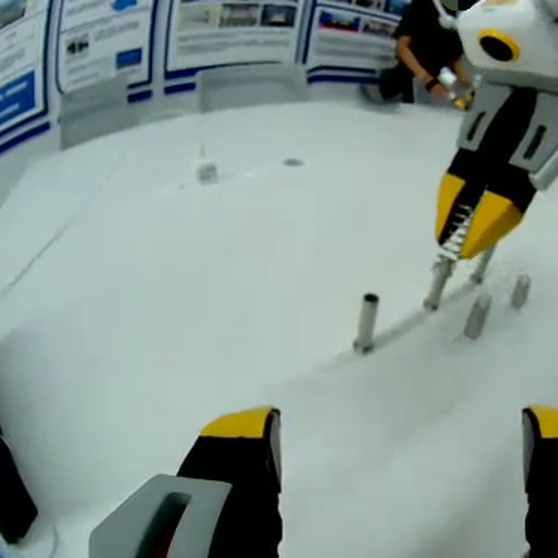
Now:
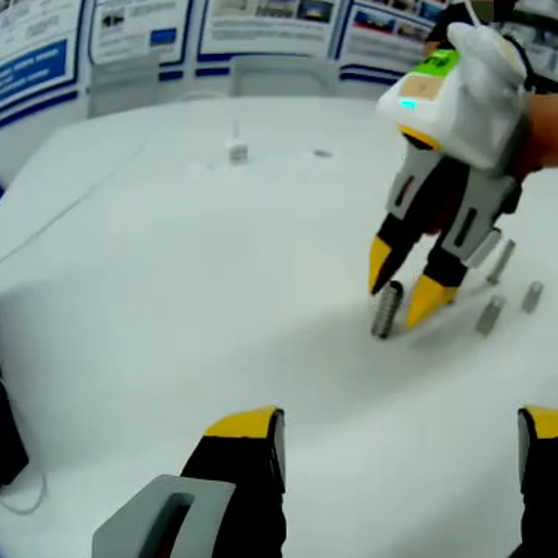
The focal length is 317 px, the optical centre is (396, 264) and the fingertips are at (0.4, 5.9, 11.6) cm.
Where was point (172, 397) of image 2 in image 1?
[168, 431]
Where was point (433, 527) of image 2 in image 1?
[435, 537]
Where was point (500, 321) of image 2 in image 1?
[489, 320]
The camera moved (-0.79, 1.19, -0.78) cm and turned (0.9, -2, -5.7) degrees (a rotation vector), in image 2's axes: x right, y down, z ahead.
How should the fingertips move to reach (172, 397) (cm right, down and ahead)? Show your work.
Match in image 1: (168, 431)
Lens distortion: too large to triangulate
Depth by eye ≈ 16.6 cm
Right of the camera ≈ -15.6 cm
Down from the camera ≈ 9.3 cm
Offset = (right, down, depth) - fingertips = (-15.6, 9.3, 16.6) - (0.4, 5.9, 11.6) = (-16.0, 3.4, 5.0) cm
If I closed now, would that point be between the fingertips? no
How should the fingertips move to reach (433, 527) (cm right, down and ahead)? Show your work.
Match in image 1: (435, 537)
Lens distortion: too large to triangulate
Depth by eye ≈ 14.7 cm
Right of the camera ≈ 2.3 cm
Down from the camera ≈ 16.5 cm
Offset = (right, down, depth) - fingertips = (2.3, 16.5, 14.7) - (0.4, 5.9, 11.6) = (1.9, 10.6, 3.1) cm
If I closed now, would that point be between the fingertips? no
